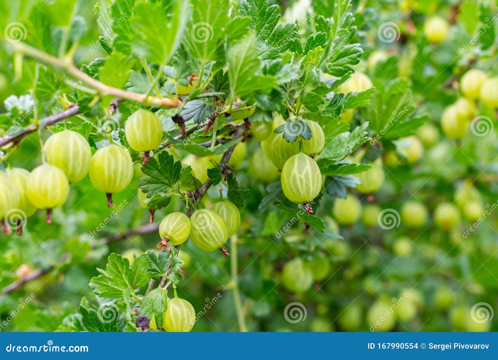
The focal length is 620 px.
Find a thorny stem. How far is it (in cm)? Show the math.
Pixel: (90, 79)
Opposite edges: (11, 45), (176, 106)
Size in pixels = √((176 − 11)² + (106 − 45)²) = 176 px
Physical size ≈ 6.9 cm
Depth = focal length × physical size / size in pixels = 620 × 6.9 / 176 = 24.3 cm
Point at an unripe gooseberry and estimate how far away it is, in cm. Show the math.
Pixel: (111, 170)
Opposite edges: (107, 205), (114, 145)
Size in pixels = √((114 − 107)² + (205 − 145)²) = 60 px
Physical size ≈ 2.6 cm
Depth = focal length × physical size / size in pixels = 620 × 2.6 / 60 = 26.9 cm
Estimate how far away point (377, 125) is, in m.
0.359
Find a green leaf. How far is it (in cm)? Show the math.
Pixel: (246, 70)
Opposite edges: (241, 39), (251, 95)
Size in pixels = √((251 − 241)² + (95 − 39)²) = 57 px
Physical size ≈ 2.3 cm
Depth = focal length × physical size / size in pixels = 620 × 2.3 / 57 = 25.0 cm
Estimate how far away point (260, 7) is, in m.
0.279
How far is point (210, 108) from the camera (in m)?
0.286
